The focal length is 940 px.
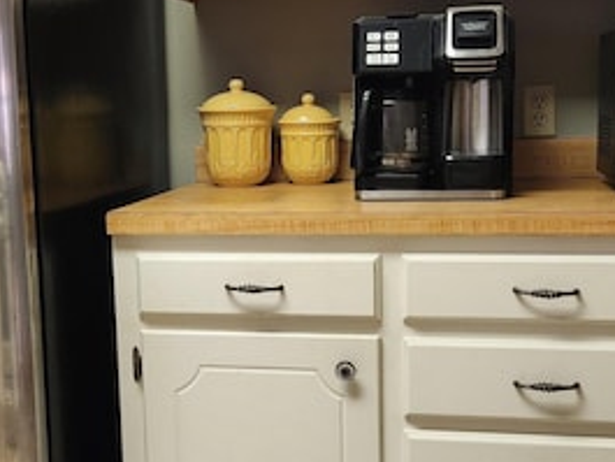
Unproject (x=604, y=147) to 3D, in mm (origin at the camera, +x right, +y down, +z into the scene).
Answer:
(596, -168, 1907)

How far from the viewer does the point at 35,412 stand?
1582 millimetres

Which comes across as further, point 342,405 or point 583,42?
point 583,42

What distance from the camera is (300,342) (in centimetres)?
163

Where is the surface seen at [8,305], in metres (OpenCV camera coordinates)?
(-0.50, 0.12, 1.55)

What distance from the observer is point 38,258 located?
5.16 ft

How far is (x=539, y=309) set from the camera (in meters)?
1.56

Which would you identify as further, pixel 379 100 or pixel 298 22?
pixel 298 22

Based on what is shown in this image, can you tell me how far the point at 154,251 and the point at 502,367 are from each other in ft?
2.07

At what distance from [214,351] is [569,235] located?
0.64m

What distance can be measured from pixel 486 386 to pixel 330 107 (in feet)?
2.77

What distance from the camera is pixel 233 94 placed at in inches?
78.9

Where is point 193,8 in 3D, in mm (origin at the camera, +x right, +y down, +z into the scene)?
(-269, -526, 2208)

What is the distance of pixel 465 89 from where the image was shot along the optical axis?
180 centimetres

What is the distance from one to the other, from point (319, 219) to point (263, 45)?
749 mm

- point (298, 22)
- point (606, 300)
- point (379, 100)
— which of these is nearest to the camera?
point (606, 300)

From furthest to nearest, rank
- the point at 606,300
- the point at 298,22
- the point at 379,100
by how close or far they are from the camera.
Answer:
the point at 298,22 → the point at 379,100 → the point at 606,300

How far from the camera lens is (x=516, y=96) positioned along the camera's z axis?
2.12 meters

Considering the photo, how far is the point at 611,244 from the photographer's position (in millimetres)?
1541

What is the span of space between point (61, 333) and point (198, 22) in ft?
2.89

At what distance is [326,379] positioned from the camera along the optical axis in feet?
5.36

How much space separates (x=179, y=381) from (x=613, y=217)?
2.60ft
